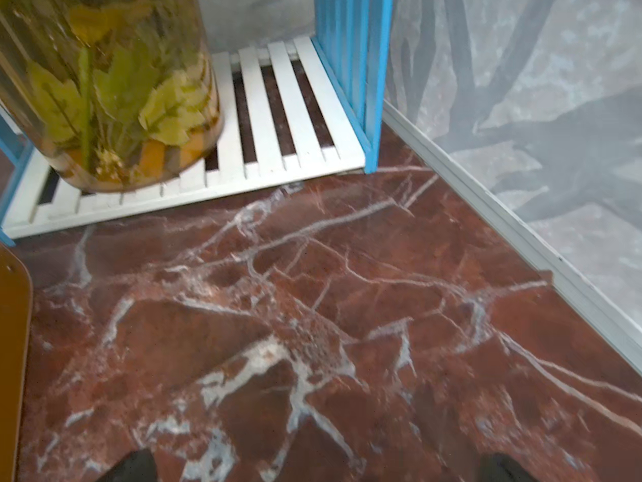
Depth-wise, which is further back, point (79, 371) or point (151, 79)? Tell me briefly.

Point (151, 79), by depth.

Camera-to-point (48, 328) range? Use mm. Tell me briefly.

Approximately 210 mm.

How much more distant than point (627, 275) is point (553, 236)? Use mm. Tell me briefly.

Estimated 47 mm.

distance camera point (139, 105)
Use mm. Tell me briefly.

Estimated at 247 mm.

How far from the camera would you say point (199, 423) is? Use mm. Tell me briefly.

About 172 mm from the camera.

